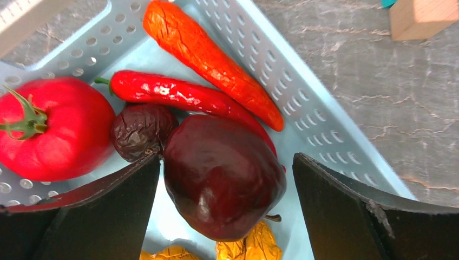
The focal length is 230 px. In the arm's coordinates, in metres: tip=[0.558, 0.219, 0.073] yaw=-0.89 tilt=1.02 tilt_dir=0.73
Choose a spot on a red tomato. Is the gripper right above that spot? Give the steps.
Red tomato: at (61, 154)
Spot straight below the gripper: (225, 157)
Offset right in the image ≈ -0.110 m
Offset up in the image ≈ 0.001 m
Image right, in the arm's axes = (cos(yaw), sin(yaw)) = (cos(-0.89), sin(-0.89)) = (0.629, -0.777)
Image up, in the arm's axes = (-sin(yaw), cos(yaw)) = (0.777, 0.629)
Move = offset right × image right + offset up × image up = -0.110 × (0.629, -0.777) + 0.001 × (0.777, 0.629) = (-0.068, 0.086) m
New position = tip + move = (0.558, 0.219) + (-0.068, 0.086) = (0.490, 0.305) m
Length of the move = √((-0.068)² + 0.086²) = 0.110 m
Lined up (within 0.02 m)? 0.110 ≥ 0.02, so no
